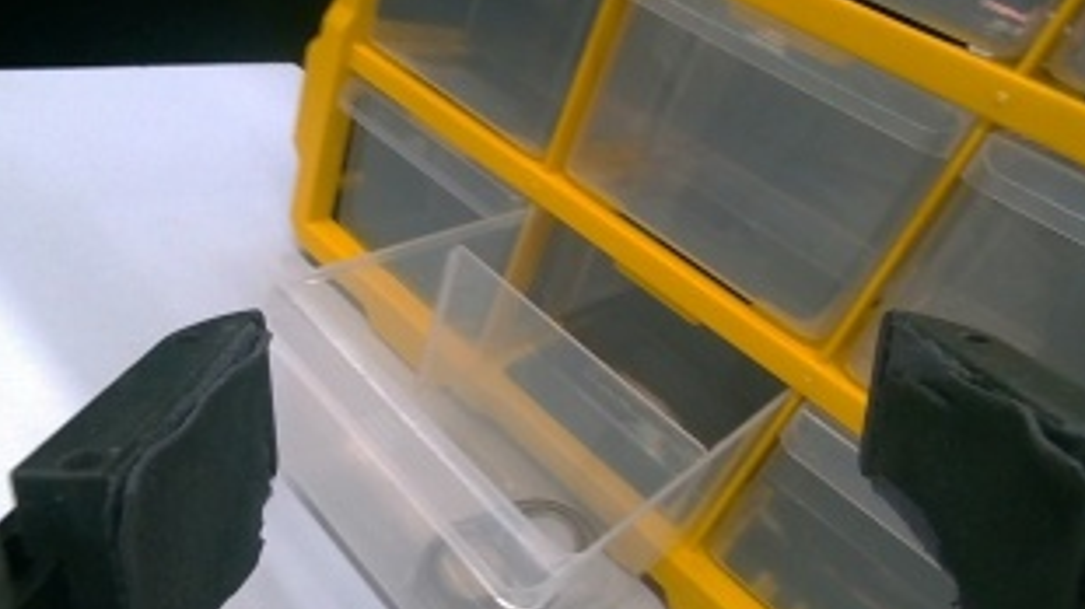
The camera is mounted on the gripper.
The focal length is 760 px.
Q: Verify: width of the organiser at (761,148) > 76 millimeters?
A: yes
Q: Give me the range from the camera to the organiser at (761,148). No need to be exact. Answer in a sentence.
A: The organiser at (761,148) appears at a camera distance of 24 centimeters.
